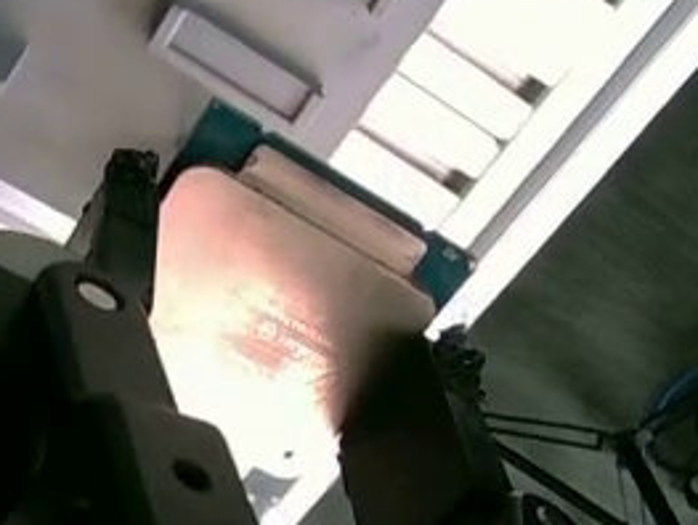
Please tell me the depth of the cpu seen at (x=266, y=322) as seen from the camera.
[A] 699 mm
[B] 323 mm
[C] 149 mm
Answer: [C] 149 mm
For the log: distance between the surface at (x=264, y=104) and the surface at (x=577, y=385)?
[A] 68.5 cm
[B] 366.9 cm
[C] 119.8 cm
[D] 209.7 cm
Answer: [C] 119.8 cm
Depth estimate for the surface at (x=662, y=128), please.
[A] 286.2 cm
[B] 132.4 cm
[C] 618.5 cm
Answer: [B] 132.4 cm
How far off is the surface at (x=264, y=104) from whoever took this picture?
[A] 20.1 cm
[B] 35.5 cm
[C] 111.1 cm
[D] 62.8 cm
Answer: [B] 35.5 cm
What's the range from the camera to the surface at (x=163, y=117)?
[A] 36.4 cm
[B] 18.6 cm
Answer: [A] 36.4 cm
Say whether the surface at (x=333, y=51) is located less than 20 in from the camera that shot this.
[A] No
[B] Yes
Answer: [B] Yes
